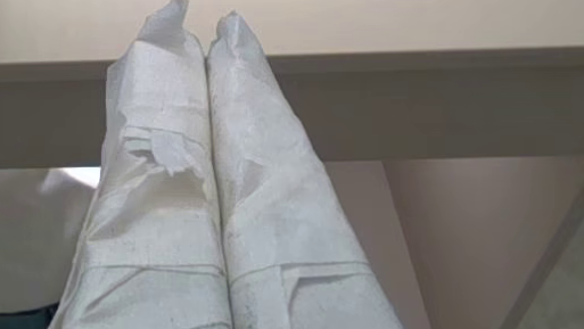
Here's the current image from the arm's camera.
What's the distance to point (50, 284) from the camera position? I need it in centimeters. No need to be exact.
73

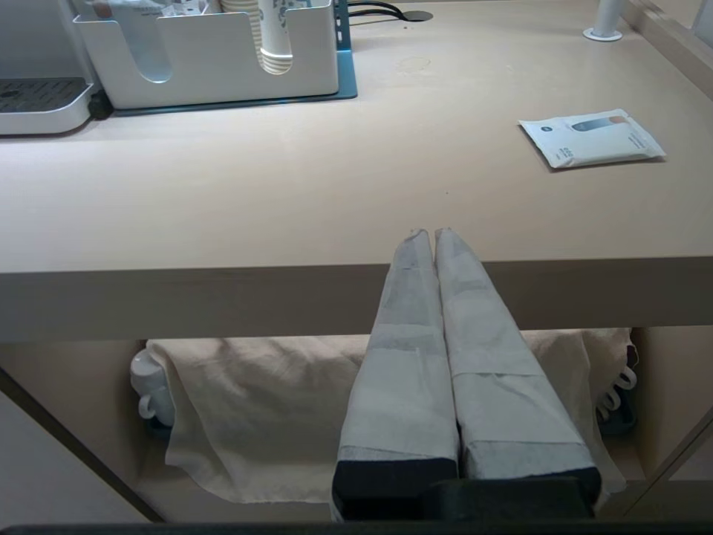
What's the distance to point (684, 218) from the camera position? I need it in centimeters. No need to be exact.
41

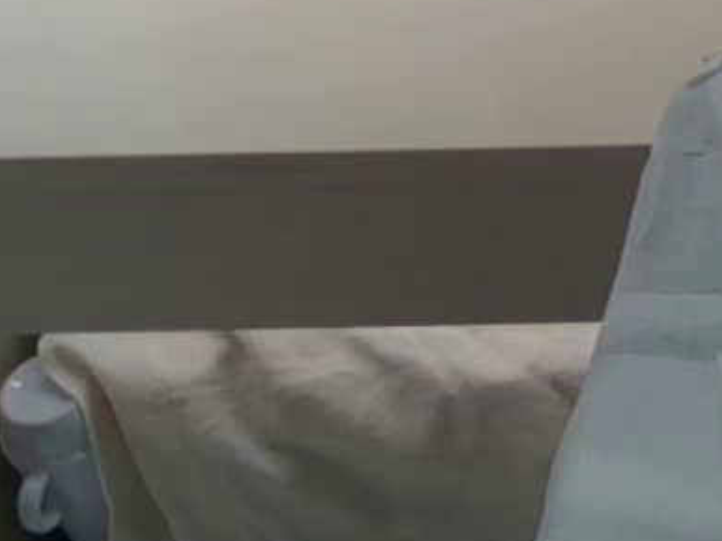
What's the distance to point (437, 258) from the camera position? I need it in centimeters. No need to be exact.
44

